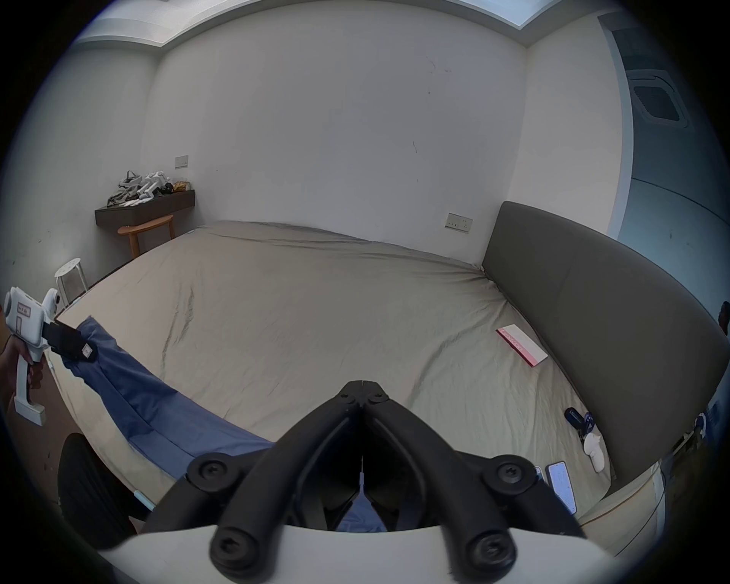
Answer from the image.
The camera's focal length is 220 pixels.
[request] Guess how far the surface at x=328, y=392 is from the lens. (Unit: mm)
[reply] 423
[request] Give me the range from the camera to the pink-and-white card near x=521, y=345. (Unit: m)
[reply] 0.662
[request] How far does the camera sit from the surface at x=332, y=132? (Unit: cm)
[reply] 107.3
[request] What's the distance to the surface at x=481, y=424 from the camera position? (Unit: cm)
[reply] 39.0
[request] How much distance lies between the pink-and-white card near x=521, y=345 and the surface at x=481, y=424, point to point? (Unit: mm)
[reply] 435
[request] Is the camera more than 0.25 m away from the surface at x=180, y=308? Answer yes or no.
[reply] Yes.
